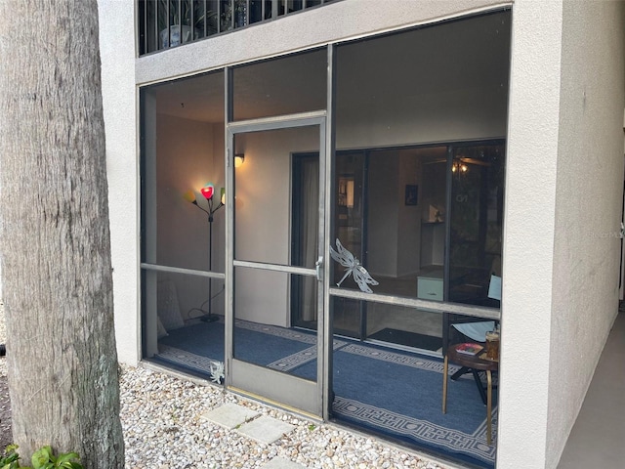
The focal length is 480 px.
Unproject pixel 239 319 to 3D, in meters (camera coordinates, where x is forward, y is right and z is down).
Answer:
(5.94, -0.91, 1.06)

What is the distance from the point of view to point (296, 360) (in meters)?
4.57

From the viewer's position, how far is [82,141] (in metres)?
1.92

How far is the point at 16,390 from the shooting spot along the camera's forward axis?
6.48 ft

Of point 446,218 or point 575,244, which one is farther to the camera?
point 446,218

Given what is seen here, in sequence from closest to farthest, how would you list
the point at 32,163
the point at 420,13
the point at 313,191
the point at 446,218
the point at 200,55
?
the point at 32,163 < the point at 420,13 < the point at 200,55 < the point at 446,218 < the point at 313,191

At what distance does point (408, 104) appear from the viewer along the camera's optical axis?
4824mm

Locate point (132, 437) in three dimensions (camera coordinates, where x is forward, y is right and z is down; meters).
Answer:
(3.09, -1.17, 1.31)

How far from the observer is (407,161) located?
197 inches

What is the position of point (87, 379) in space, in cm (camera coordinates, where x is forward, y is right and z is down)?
(198, -94, 60)

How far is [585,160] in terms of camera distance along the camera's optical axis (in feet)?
9.80

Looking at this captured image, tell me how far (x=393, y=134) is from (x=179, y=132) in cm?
269

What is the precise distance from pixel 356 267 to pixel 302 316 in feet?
6.07

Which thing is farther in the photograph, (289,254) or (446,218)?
(289,254)

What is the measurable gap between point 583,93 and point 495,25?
826 mm

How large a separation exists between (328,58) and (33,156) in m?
1.88

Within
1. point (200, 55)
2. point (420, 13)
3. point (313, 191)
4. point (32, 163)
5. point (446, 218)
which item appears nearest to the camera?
point (32, 163)

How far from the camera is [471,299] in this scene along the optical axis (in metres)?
4.66

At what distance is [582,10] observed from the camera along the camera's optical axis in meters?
2.63

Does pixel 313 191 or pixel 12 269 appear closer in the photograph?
pixel 12 269

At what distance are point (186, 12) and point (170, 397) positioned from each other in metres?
3.23

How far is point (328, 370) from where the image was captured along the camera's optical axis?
317 centimetres

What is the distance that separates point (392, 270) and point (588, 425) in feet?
8.32
